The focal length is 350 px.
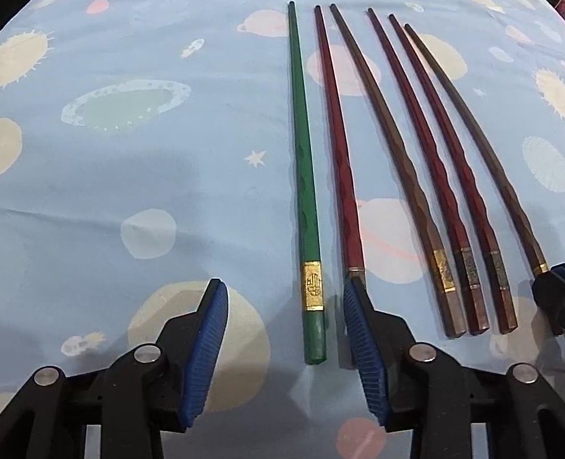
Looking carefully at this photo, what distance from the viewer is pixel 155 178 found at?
6.06 inches

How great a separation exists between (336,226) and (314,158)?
0.122 feet

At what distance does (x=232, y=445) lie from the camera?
0.111 metres

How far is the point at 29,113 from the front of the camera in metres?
0.162

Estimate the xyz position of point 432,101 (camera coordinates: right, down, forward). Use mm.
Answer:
(93, -77, 194)

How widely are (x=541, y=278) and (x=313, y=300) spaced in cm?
11.8

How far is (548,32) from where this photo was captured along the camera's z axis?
292mm

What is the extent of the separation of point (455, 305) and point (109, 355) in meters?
0.143

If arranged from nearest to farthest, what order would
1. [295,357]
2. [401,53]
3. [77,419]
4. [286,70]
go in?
[77,419] → [295,357] → [286,70] → [401,53]

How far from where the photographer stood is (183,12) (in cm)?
21.1

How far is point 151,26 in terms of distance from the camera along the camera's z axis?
0.662ft

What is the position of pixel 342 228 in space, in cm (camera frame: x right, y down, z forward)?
(2.6, 0.0, 15.2)

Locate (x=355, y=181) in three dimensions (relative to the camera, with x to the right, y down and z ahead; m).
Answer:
(0.034, -0.022, 0.164)

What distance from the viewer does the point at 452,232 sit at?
15.5cm

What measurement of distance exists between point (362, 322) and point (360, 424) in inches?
2.07

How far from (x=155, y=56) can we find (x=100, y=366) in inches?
6.90

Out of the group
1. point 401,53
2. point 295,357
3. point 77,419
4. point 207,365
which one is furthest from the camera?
point 401,53

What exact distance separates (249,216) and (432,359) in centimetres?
9.8

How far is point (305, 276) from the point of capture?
139 millimetres

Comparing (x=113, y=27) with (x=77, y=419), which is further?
(x=113, y=27)

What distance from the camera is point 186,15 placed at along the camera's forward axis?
210 millimetres

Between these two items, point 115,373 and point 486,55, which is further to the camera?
point 486,55

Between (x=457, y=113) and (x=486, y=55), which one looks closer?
(x=457, y=113)
